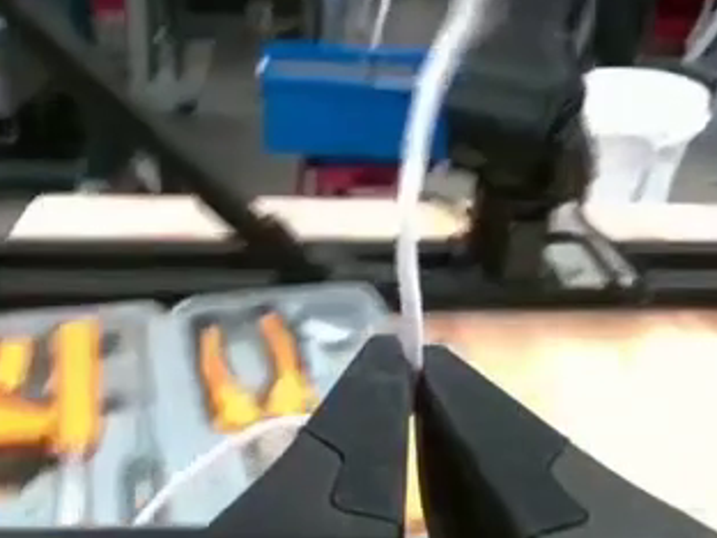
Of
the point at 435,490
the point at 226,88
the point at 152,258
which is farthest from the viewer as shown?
the point at 226,88

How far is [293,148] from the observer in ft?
6.210

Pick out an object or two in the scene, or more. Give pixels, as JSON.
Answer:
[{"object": "cord", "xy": [430, 104]}]

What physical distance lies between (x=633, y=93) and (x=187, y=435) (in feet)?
5.114

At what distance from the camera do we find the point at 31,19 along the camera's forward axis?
1.247 feet

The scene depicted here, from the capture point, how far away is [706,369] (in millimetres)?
460

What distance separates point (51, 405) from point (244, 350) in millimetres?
105

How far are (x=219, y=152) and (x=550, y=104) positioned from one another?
2186mm

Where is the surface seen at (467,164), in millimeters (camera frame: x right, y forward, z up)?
(68, 469, 66)

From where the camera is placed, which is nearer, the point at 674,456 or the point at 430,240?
the point at 674,456

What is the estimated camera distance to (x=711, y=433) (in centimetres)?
40.6

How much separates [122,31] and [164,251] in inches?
82.33

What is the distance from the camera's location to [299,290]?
45.9cm

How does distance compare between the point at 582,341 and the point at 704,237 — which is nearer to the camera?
the point at 582,341

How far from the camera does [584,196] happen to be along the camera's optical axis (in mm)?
475

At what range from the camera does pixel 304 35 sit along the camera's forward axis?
2.808m

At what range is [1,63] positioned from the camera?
214.4 cm

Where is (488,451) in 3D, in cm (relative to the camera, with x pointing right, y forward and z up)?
(1.2, 7.3, -1.8)
